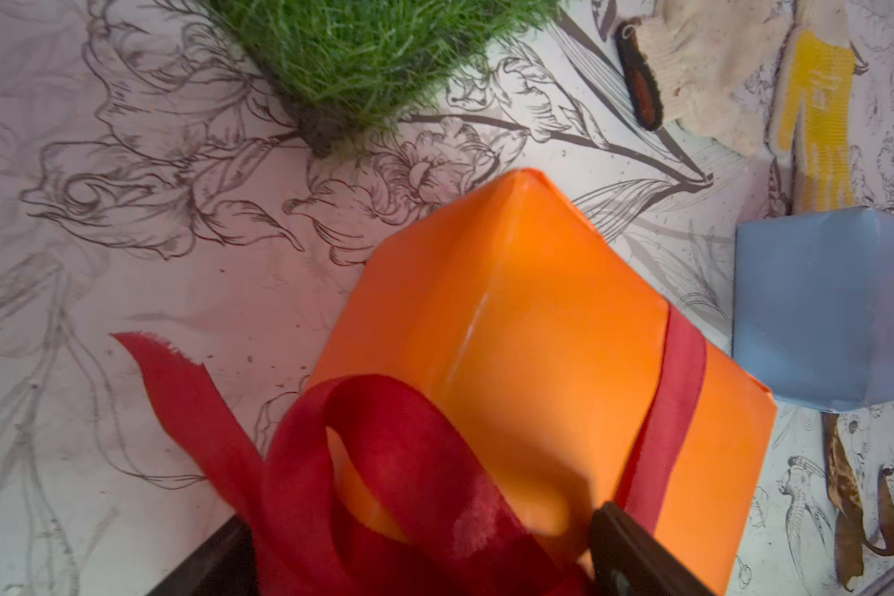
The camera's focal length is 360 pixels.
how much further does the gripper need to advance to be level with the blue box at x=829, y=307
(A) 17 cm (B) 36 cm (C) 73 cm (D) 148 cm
A
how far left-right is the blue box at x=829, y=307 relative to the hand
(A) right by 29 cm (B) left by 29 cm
A
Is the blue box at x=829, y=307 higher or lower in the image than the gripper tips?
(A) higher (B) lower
A
